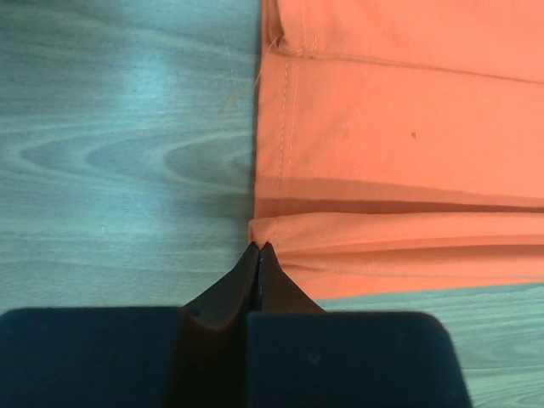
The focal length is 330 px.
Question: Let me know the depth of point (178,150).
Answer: 6.5 inches

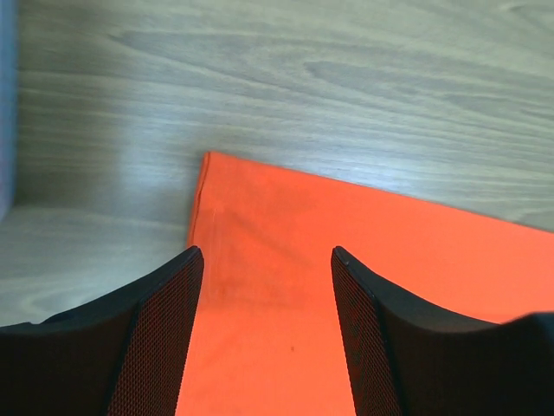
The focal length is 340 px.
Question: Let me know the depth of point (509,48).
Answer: 10.6 inches

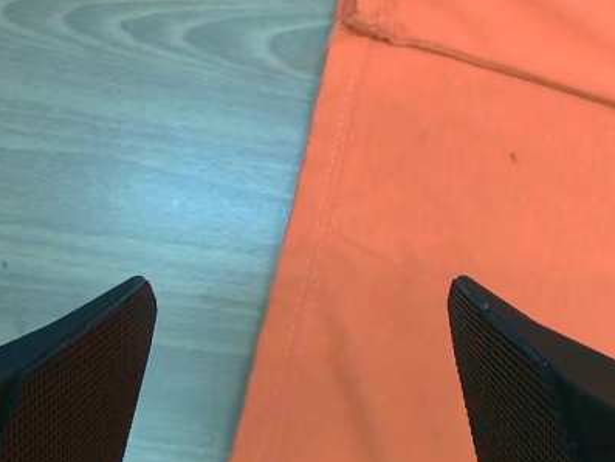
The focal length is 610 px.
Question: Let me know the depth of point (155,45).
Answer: 10.1 inches

